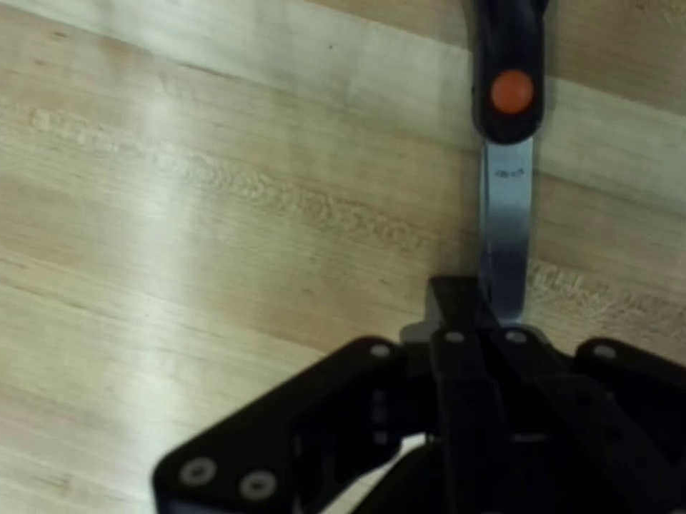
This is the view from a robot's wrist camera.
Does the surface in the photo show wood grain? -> Yes, it does.
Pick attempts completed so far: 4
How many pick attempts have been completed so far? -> 4 pick attempts
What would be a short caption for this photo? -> Gripper at a metal blade on wood
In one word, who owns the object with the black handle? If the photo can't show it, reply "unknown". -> Unknown
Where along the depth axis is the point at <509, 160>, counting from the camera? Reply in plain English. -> Relative to the camera, the point at <509, 160> sits at a depth of 152 mm.
